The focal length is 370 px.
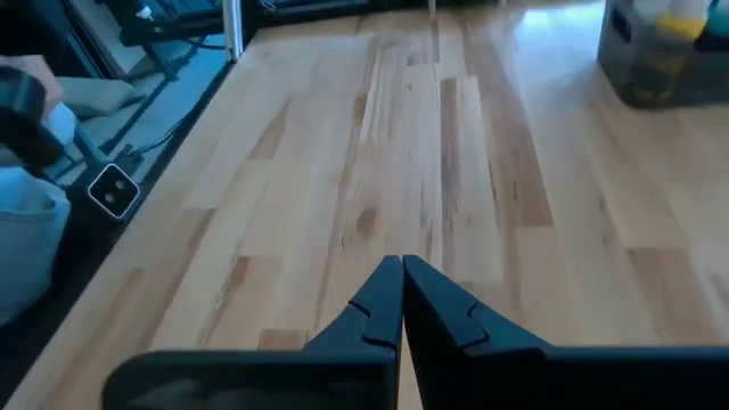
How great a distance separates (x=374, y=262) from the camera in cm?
29.7

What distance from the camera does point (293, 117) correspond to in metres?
0.451

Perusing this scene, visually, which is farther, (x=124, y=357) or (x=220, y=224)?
(x=220, y=224)

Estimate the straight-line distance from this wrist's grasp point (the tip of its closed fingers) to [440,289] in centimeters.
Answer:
2.9

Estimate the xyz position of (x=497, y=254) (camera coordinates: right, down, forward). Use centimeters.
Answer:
(9.6, 3.8, 28.3)

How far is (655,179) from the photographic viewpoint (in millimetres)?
304

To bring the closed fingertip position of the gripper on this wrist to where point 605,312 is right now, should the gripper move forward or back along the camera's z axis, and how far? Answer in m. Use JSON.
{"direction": "forward", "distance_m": 0.132}

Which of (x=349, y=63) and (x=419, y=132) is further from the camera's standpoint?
(x=349, y=63)

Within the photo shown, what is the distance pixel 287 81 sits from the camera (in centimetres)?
51.4

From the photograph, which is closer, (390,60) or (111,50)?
(390,60)

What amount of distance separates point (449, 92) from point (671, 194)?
0.783 feet

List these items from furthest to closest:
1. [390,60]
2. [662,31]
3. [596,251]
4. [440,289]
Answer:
[390,60]
[662,31]
[596,251]
[440,289]

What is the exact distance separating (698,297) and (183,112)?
1.866 ft

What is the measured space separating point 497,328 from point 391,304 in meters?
0.020

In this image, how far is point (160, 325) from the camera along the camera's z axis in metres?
0.292

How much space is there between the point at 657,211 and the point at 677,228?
1.8cm

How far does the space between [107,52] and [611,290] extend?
313.8 cm

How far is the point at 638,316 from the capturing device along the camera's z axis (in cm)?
23.7

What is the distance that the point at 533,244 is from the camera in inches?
11.16

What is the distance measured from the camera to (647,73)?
1.113ft

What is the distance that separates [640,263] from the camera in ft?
0.850

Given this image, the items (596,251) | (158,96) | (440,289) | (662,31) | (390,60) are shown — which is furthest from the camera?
(158,96)

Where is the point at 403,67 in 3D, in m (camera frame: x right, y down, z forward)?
(0.042, -0.181, 0.487)

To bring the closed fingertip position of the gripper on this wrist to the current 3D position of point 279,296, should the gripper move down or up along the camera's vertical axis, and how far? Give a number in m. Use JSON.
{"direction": "down", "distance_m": 0.054}

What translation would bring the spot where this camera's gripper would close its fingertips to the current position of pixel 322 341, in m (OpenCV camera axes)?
(-0.018, 0.004, -0.049)

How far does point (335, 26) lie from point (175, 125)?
30.1 centimetres

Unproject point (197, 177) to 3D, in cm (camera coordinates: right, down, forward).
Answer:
(-19.3, -3.0, 40.7)
